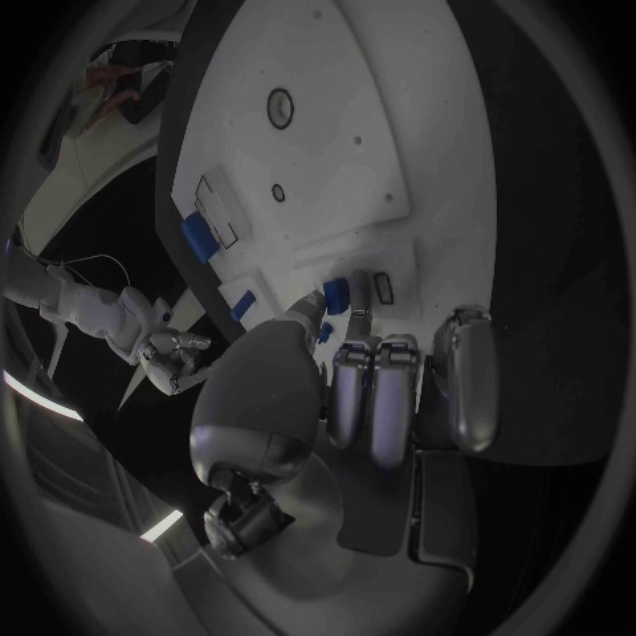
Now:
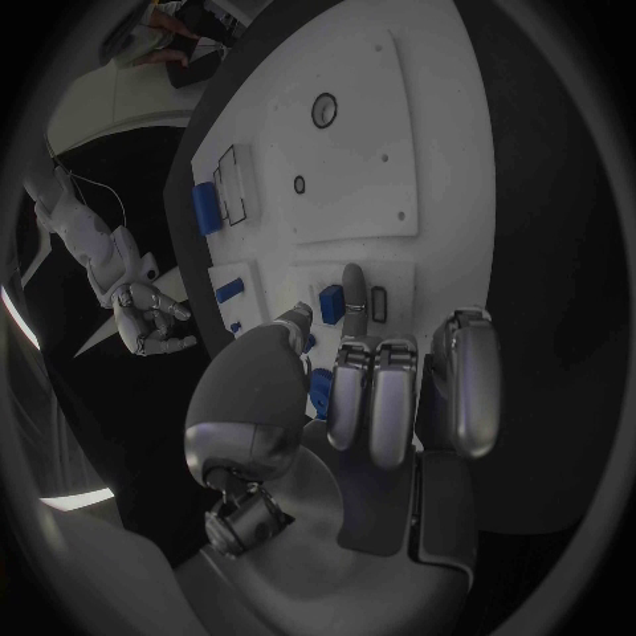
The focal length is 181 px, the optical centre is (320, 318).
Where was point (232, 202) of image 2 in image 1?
[221, 227]
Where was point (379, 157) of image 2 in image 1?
[352, 141]
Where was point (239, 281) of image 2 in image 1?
[249, 293]
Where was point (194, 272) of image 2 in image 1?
[206, 292]
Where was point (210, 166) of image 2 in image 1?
[189, 198]
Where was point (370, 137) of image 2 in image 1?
[335, 121]
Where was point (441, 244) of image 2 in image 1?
[438, 215]
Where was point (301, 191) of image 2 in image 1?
[281, 199]
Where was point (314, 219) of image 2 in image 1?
[302, 222]
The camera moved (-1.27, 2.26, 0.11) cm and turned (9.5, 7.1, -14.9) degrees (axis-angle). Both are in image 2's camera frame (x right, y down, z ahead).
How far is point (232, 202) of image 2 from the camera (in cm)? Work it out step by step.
Match in image 1: (221, 227)
Lens distortion: too large to triangulate
Estimated depth ≈ 17.4 cm
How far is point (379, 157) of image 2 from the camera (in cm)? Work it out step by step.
Match in image 1: (352, 141)
Lens distortion: too large to triangulate
Estimated depth ≈ 9.0 cm
